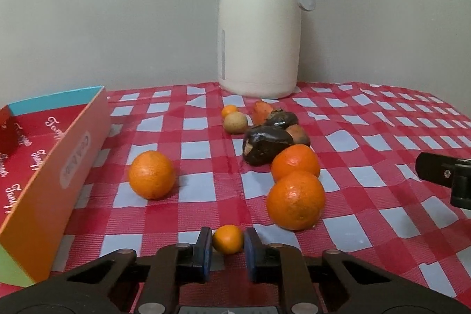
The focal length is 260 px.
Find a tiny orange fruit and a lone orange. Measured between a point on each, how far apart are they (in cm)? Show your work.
Tiny orange fruit: pixel (227, 238), depth ≈ 16.2 cm
Lone orange: pixel (151, 174), depth ≈ 19.4 cm
Gap in the image plane ≈ 7.0 cm
Depth gap = 19.4 − 16.2 = 3.2 cm
Straight-line distance = √(gap in the image plane² + depth gap²) = √(7.0² + 3.2²) = 7.7 cm
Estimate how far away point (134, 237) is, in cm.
17.8
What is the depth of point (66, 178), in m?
0.186
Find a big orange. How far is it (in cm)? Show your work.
Location: (295, 200)
Edge pixels: (282, 228), (310, 172)
Size in the image = √((310 − 282)² + (228 − 172)²) = 63 px
Physical size ≈ 4.2 cm
Depth = focal length × physical size ÷ size in the image = 260 × 4.2 ÷ 63 = 17.3 cm
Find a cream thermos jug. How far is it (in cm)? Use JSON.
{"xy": [258, 31], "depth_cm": 32.3}
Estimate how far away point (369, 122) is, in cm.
33.0
